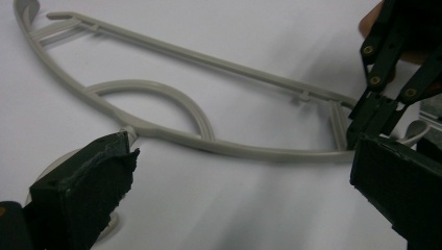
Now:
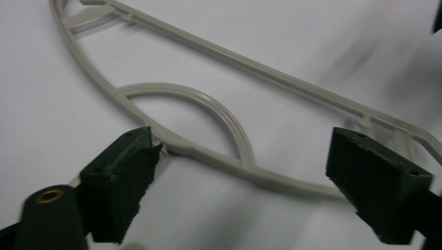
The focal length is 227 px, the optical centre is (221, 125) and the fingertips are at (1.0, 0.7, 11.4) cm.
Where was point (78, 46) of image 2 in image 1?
[47, 56]
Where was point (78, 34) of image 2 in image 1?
[48, 46]
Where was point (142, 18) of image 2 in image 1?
[107, 28]
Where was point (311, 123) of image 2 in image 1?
[261, 101]
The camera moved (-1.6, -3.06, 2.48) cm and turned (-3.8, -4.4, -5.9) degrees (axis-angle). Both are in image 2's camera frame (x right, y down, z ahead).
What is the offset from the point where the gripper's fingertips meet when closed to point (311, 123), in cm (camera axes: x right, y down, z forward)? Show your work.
Match in image 1: (261, 101)
Lens distortion: small
Corrected for the turn = (261, 101) rotated by (3.8, 4.4, 5.9) degrees = (283, 90)
Disparity in y = 90 − 123 = -33 px
Pixels from centre = 90 − 125 = -35 px
Depth = (focal length × move down − pixels from centre × move ahead) ÷ disparity = (227 × (-3.06) − (-35) × 2.48) ÷ (-33) = (-694.62 − (-86.8)) ÷ (-33) = -607.82 ÷ (-33) = 18.4 cm
Right of the camera = (x − centre x) × depth ÷ focal length = (311 − 221) × 18.4 ÷ 227 = 7.3 cm
Down from the camera = (y − centre y) × depth ÷ focal length = (123 − 125) × 18.4 ÷ 227 = -0.2 cm
From the fingertips = (right, down, depth) − fingertips = (7.3, -0.2, 18.4) − (1.0, 0.7, 11.4) = (6.3, -0.9, 7.0) cm
Between the fingers? no
